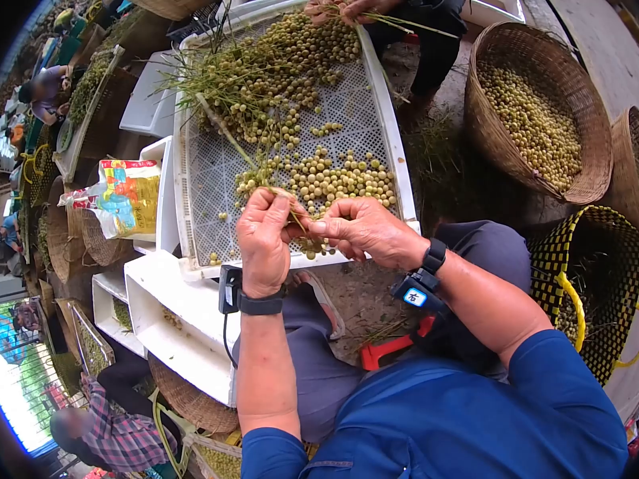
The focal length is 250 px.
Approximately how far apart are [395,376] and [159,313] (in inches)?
31.27

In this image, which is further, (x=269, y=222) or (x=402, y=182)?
(x=402, y=182)

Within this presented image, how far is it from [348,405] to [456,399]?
0.220 meters

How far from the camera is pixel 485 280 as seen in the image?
0.867 ft

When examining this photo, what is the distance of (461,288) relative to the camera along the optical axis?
26.8 cm

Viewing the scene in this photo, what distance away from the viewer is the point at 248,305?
291 mm

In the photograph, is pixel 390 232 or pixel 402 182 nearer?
pixel 390 232

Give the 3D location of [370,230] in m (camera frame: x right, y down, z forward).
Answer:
(0.062, -0.011, 0.291)

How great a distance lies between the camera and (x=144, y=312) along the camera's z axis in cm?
67.7

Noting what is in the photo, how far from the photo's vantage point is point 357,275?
850mm

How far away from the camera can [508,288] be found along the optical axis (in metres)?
0.254

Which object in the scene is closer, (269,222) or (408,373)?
(269,222)

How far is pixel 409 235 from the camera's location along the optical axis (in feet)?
0.948

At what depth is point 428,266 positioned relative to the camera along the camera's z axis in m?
0.281

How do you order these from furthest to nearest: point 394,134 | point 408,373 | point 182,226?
point 182,226
point 394,134
point 408,373

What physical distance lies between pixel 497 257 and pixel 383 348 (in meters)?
0.595

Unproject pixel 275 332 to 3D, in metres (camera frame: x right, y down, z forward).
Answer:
(-0.063, 0.130, 0.326)

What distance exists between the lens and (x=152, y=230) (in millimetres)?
753

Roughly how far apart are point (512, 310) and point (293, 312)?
503 millimetres

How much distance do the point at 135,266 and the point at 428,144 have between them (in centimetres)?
94.0

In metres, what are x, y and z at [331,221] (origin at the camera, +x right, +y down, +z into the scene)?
(0.015, -0.022, 0.307)

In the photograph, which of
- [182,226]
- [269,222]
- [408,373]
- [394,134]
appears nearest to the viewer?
[269,222]

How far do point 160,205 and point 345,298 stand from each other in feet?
2.412
